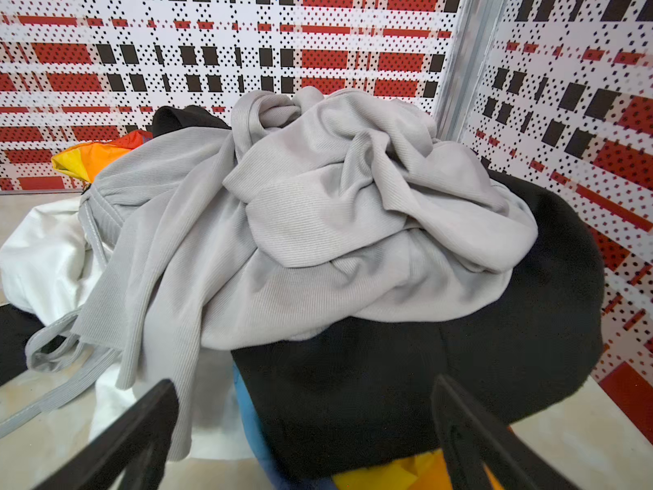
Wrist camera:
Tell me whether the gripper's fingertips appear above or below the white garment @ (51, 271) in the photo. In the photo, the gripper's fingertips are below the white garment @ (51, 271).
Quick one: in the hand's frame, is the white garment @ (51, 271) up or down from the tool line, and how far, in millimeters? Move 21 mm down.
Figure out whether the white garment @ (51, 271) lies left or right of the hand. Confirmed: left.
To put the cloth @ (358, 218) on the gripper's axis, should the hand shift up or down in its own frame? It's up.
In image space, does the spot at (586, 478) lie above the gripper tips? No.
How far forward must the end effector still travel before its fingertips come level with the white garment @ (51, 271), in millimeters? 108 mm in the pointing direction.
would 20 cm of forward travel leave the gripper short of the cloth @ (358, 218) no
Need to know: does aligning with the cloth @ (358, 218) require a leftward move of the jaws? no
